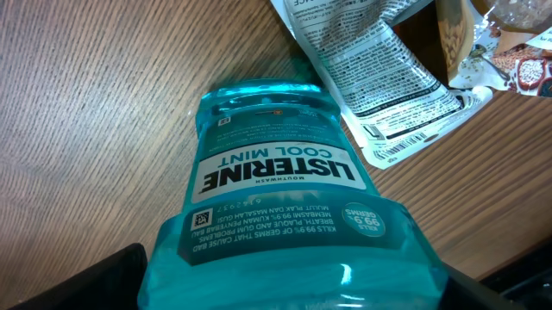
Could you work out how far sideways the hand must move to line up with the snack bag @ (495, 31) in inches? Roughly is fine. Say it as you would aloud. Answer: Right four inches
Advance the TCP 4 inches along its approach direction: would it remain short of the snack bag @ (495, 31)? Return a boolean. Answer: False
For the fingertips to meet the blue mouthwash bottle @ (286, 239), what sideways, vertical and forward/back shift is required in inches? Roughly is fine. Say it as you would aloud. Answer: Right zero inches, then up one inch, then back one inch
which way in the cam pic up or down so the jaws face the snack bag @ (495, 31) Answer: Up
